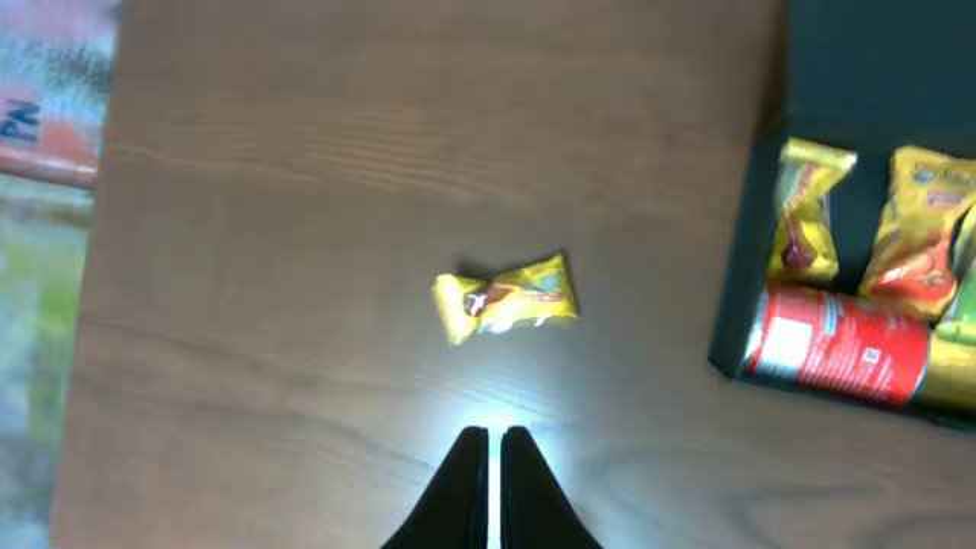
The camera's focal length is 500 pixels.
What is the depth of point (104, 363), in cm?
55.0
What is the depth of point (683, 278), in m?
0.407
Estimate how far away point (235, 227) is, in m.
0.514
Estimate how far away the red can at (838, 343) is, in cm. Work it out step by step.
Physical size ≈ 6.7 cm
Opposite edges: (828, 393), (849, 296)
Size in pixels = √((849 − 828)² + (393 − 296)²) = 99 px
Depth = focal length × physical size / size in pixels = 500 × 6.7 / 99 = 33.8 cm
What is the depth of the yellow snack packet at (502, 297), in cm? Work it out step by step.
Physical size ≈ 11.7 cm
Opposite edges: (440, 311), (569, 283)
Size in pixels = √((569 − 440)² + (311 − 283)²) = 132 px
Depth = focal length × physical size / size in pixels = 500 × 11.7 / 132 = 44.3 cm
